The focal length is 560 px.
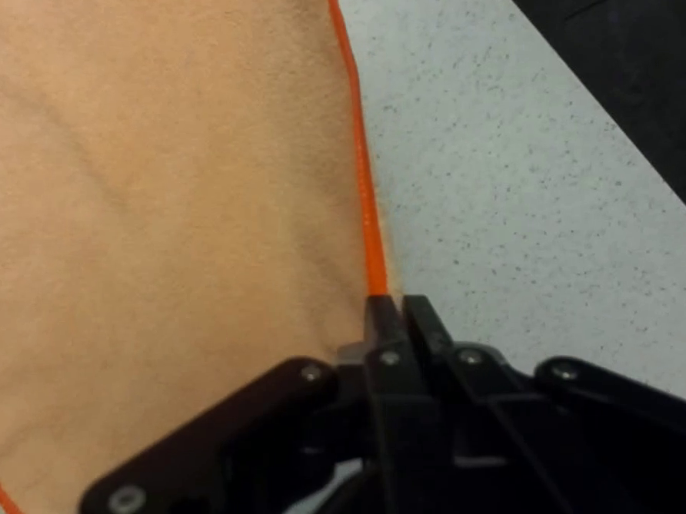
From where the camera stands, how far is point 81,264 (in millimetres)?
250

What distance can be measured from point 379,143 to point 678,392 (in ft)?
0.657

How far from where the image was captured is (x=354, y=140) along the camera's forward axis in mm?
257

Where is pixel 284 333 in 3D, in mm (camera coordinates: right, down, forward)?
(-28, 37, 266)

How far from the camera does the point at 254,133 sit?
25.3 cm

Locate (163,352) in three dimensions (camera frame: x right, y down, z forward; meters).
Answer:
(-0.085, 0.045, 0.261)

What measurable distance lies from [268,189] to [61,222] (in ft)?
0.311

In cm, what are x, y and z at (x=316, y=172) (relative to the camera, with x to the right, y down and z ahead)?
(-1.2, -3.8, 25.7)

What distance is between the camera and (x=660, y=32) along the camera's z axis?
1152 millimetres

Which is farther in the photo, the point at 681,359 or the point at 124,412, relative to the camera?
the point at 681,359

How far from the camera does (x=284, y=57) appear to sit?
0.252 metres

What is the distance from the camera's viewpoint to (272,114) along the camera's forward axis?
0.253 m

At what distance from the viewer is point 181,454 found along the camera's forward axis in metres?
0.093

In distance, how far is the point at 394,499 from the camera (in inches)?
3.04

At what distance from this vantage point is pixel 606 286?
291mm

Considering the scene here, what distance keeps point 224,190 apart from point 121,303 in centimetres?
7.2

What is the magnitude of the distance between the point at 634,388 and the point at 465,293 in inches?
6.33

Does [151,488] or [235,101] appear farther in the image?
[235,101]

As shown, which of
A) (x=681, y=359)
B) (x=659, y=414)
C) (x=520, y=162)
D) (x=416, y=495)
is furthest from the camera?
(x=681, y=359)

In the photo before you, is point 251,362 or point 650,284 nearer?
point 251,362

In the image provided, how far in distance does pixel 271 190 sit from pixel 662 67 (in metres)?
1.163

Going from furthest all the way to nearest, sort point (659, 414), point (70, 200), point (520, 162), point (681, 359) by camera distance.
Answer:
point (681, 359) > point (520, 162) > point (70, 200) > point (659, 414)

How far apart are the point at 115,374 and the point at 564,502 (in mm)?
228
